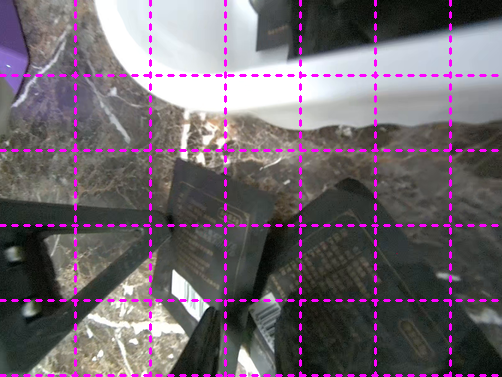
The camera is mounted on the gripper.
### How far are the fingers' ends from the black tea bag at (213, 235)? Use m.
0.040

